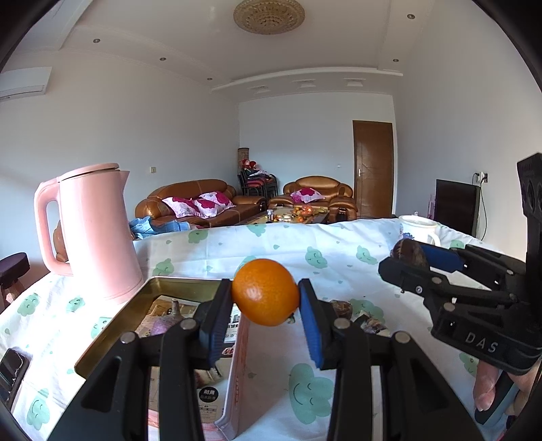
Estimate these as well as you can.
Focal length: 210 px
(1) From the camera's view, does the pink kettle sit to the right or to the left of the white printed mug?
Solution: Left
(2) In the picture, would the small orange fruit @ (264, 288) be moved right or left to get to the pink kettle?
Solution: Left
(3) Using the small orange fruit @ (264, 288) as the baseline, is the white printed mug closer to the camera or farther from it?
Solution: Farther
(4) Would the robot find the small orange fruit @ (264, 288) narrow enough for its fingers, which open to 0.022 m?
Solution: No
